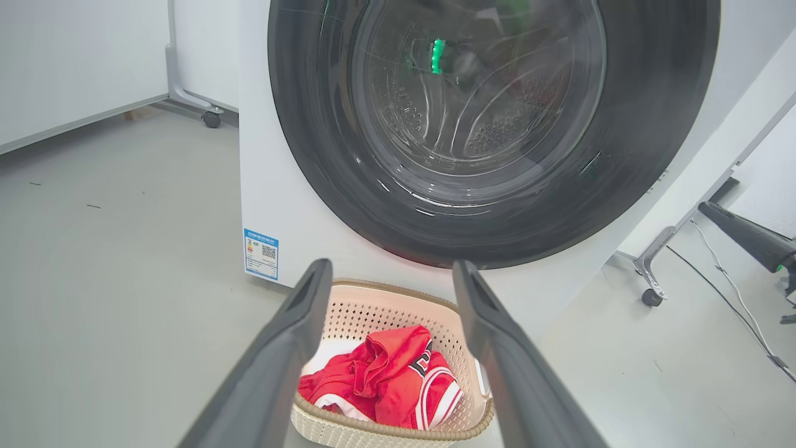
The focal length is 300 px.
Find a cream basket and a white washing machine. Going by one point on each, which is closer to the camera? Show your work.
Cream basket: pixel (371, 307), depth: about 52.6 cm
White washing machine: pixel (465, 126), depth: about 41.1 cm
Depths: 41.1 < 52.6
Answer: white washing machine
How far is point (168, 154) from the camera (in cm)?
88.1
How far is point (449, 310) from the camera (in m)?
0.523
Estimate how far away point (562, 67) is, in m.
0.339
